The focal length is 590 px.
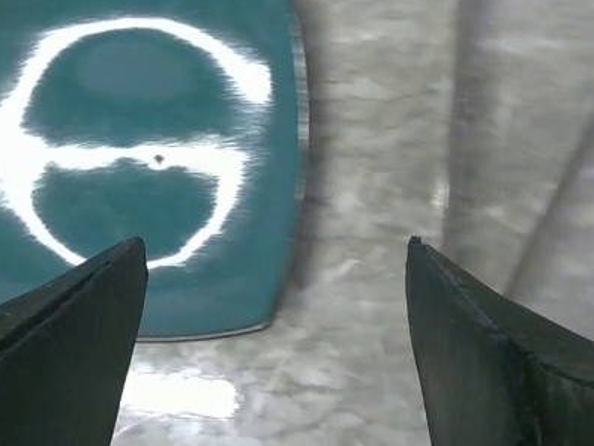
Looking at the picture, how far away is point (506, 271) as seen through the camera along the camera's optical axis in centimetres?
28.2

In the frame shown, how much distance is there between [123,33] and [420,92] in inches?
5.91

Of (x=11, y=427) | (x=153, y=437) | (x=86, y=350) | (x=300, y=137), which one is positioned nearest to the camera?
(x=11, y=427)

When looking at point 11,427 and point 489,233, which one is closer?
point 11,427

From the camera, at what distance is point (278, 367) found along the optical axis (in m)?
0.29

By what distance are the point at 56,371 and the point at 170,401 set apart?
0.698ft

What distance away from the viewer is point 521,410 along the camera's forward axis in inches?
2.89

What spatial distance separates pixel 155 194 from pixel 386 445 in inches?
6.40

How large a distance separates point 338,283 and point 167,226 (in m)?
0.09

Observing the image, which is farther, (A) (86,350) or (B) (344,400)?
(B) (344,400)

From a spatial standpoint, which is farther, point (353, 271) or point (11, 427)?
point (353, 271)

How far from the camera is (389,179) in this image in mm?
288

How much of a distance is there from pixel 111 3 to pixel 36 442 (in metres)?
0.25

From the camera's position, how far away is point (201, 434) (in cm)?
29.7

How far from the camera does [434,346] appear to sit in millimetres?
118

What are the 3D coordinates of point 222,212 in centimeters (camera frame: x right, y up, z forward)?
(-3.5, 0.5, 27.9)

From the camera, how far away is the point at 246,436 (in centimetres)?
29.4

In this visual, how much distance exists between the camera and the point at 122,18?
0.29 meters

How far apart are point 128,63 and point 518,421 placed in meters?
0.26

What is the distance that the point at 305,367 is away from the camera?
29.1 cm

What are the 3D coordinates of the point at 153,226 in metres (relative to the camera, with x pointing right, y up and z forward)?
(-0.069, -0.001, 0.284)

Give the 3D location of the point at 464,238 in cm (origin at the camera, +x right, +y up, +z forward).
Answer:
(8.0, -0.7, 28.4)

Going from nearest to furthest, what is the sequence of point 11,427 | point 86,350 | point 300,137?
point 11,427 → point 86,350 → point 300,137
